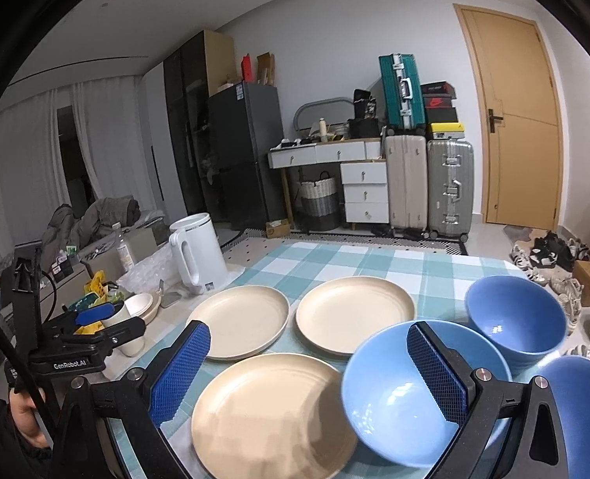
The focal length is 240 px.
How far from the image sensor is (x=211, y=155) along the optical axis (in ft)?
8.64

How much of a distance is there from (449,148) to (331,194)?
1142mm

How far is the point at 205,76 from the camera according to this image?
2231 mm

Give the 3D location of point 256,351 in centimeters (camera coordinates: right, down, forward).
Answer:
(-6.5, 18.3, 36.0)

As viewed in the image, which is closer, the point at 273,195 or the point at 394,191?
the point at 394,191

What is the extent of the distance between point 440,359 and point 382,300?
40.0 cm

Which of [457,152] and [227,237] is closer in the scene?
[457,152]

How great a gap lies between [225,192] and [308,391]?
2624 millimetres

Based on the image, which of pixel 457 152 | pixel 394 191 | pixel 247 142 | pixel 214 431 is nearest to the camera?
pixel 214 431

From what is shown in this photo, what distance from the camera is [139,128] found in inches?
112.83

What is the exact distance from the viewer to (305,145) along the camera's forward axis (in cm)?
200.4

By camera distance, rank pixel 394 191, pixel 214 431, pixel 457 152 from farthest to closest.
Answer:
pixel 394 191 → pixel 457 152 → pixel 214 431

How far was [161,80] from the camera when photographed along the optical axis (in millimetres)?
2470

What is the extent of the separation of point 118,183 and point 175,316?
3271 millimetres

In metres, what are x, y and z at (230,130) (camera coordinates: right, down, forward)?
(-0.679, -1.139, 2.261)

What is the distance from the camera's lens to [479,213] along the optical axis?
193.0 cm

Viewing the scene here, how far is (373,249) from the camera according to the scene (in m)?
0.67

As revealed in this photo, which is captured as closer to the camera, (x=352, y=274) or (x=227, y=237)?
(x=352, y=274)

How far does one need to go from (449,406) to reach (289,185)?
2.54 meters

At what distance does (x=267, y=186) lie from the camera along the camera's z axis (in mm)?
2367

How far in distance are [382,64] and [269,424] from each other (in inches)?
86.68

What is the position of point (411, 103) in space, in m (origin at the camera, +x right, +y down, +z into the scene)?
(0.889, -1.093, 1.502)

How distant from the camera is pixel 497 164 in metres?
1.66
